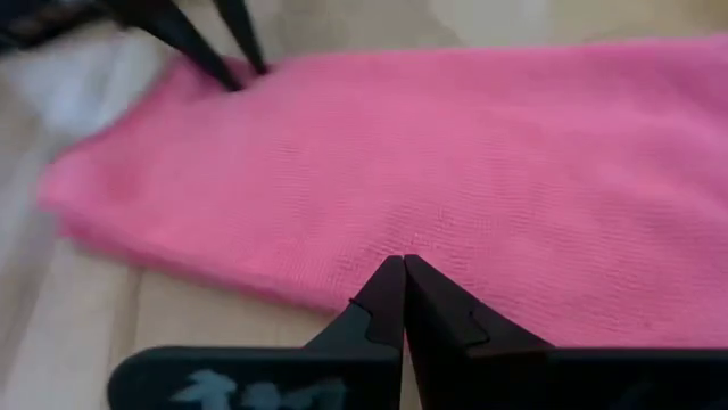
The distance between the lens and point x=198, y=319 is 14 centimeters.
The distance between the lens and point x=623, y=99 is 15 centimeters.
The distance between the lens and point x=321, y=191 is 16 centimeters.
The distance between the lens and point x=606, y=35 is 20 centimeters.
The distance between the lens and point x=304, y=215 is 15 centimeters.
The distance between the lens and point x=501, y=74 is 18 centimeters.
